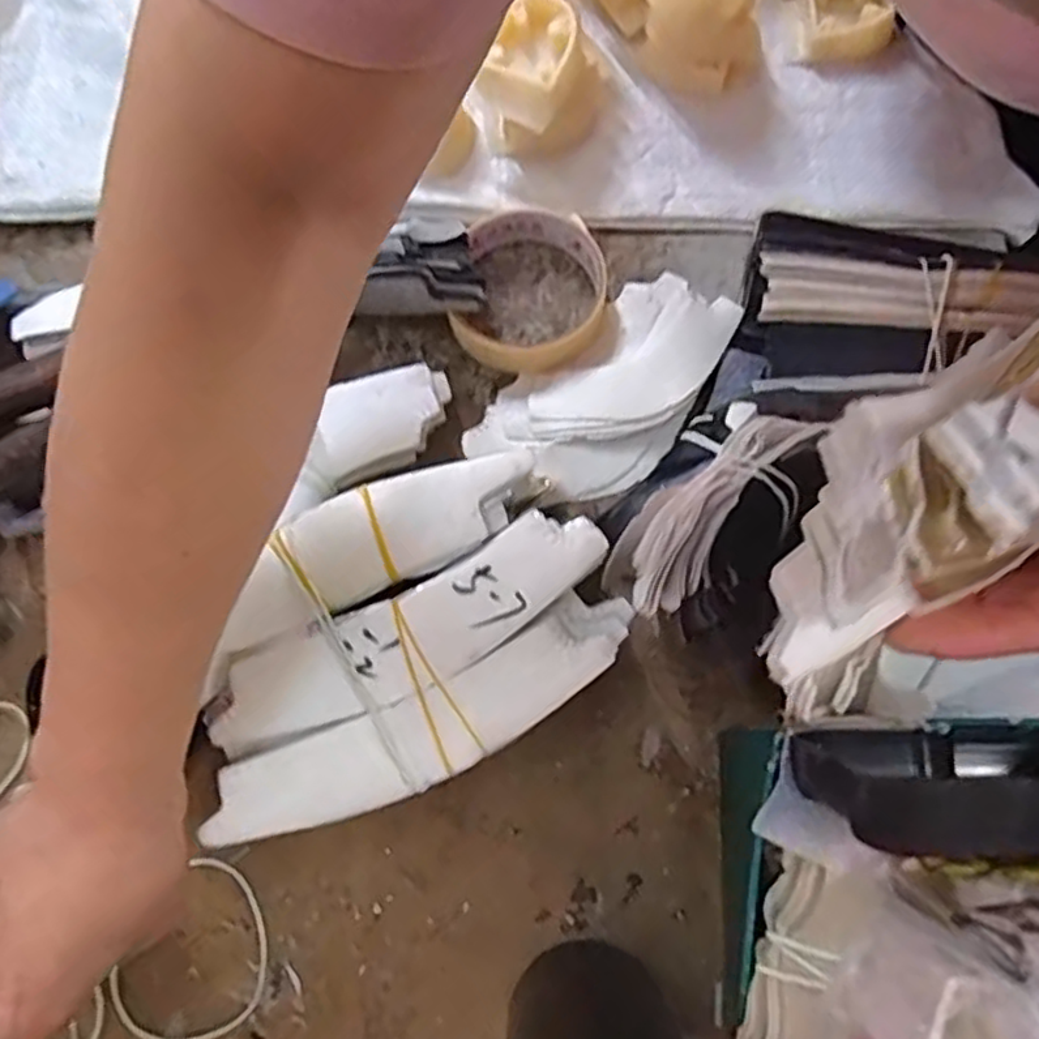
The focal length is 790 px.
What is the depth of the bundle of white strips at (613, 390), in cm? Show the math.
Endpoints: (727, 297), (556, 499)
True span ~ 13.3 cm
Span in the image = sqrt((727 - 556)**2 + (499 - 297)**2) = 265 px
Depth = focal length * true span / span in the image = 790 * 13.3 / 265 = 39.6 cm
